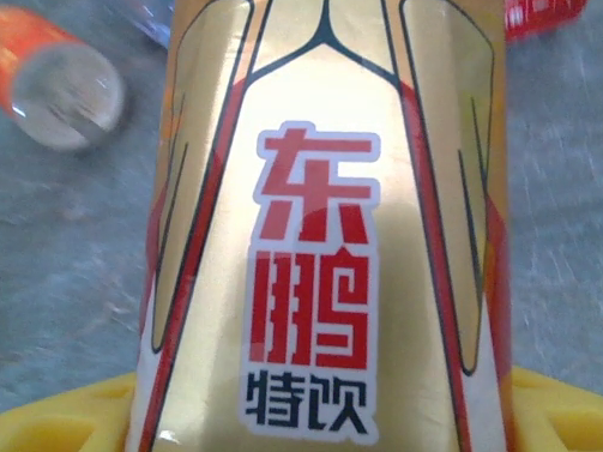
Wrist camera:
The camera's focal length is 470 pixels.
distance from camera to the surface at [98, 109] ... 10.5 inches
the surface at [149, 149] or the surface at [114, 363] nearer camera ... the surface at [114, 363]
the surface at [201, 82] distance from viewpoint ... 2.7 inches
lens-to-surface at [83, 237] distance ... 10.2 inches
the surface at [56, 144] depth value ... 10.3 inches
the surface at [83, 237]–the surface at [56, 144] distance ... 2.1 inches
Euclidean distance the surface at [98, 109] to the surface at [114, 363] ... 5.5 inches
